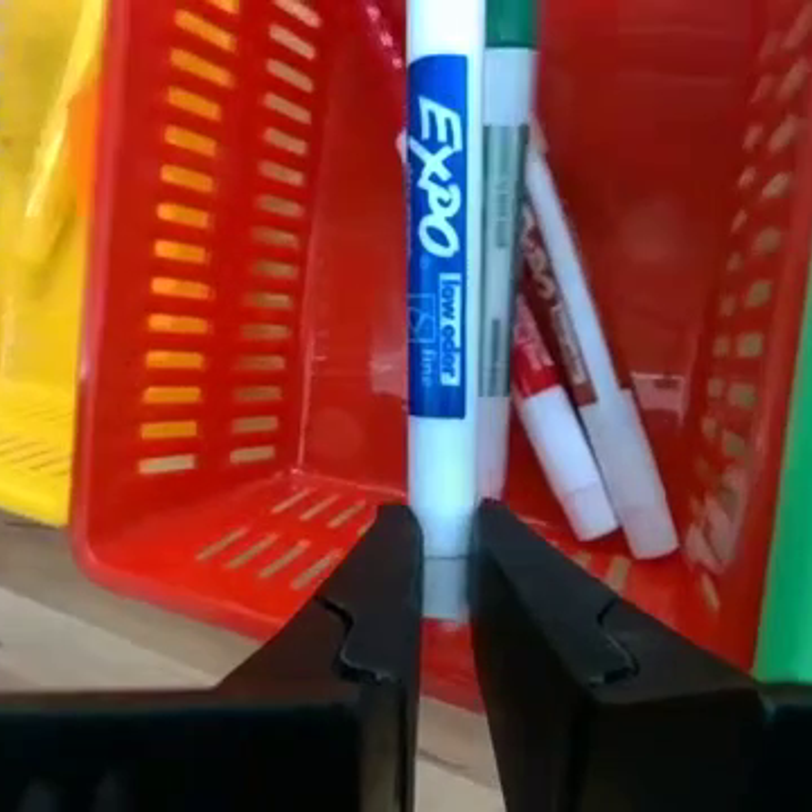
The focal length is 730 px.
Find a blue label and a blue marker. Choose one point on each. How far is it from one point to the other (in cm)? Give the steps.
Blue label: pixel (438, 125), depth: about 9.6 cm
Blue marker: pixel (459, 391), depth: about 9.9 cm
Offset in the image plane: about 3.5 cm
Depth offset = 9.9 - 9.6 = 0.3 cm
Distance = sqrt(offset in the image plane^2 + depth offset^2) = sqrt(3.5^2 + 0.3^2) = 3.5 cm
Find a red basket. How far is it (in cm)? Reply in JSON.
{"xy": [242, 393], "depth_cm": 16.2}
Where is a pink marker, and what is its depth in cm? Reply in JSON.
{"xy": [537, 393], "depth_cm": 14.1}
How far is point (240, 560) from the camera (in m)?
0.134
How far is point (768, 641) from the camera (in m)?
0.086
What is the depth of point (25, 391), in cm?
21.3
